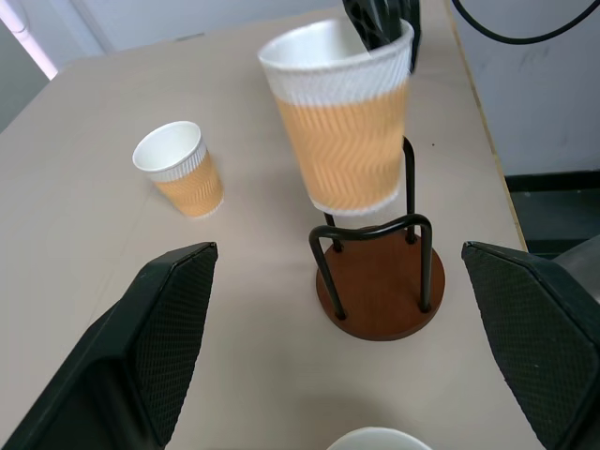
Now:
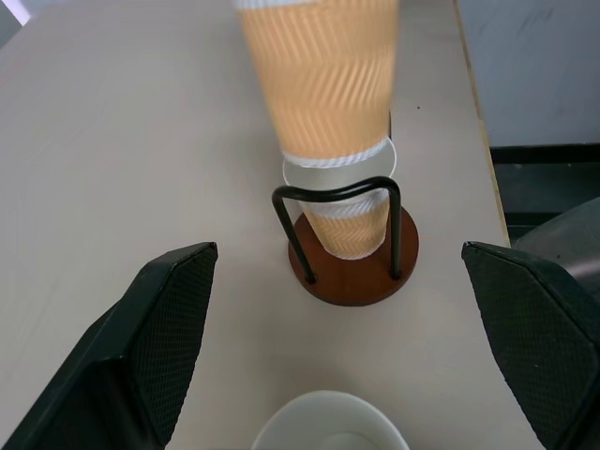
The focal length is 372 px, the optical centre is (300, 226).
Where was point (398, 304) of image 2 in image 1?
[428, 337]
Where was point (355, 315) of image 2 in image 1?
[386, 349]
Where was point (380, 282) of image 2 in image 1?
[409, 316]
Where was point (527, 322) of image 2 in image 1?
on the gripper
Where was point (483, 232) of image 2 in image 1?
hidden
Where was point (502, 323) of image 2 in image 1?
on the gripper
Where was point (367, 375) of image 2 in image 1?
[403, 410]
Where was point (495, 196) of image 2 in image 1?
[515, 229]
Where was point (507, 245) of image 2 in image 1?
hidden
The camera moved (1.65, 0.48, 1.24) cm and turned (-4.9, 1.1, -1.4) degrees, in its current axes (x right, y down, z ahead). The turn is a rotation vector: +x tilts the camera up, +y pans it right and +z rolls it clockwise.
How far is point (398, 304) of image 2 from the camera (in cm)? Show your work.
Same point in image 1: (428, 337)
Lens distortion: small
Corrected for the turn = (428, 337) rotated by (4.9, -1.1, 1.4) degrees = (415, 305)
Shift in x = 415 − 398 = 17 px
Pixels from centre = 415 − 300 = 115 px
Depth = (focal length × move right − pixels from centre × move ahead) / shift = (372 × 1.65 − 115 × 1.24) / 17 = (613.8 − 142.6) / 17 = 471.2 / 17 = 27.7 cm
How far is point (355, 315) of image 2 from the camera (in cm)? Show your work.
Same point in image 1: (386, 349)
Lens distortion: small
Corrected for the turn = (386, 349) rotated by (4.9, -1.1, 1.4) degrees = (374, 316)
Shift in x = 374 − 355 = 19 px
Pixels from centre = 374 − 300 = 74 px
Depth = (focal length × move right − pixels from centre × move ahead) / shift = (372 × 1.65 − 74 × 1.24) / 19 = (613.8 − 91.76) / 19 = 522.04 / 19 = 27.5 cm
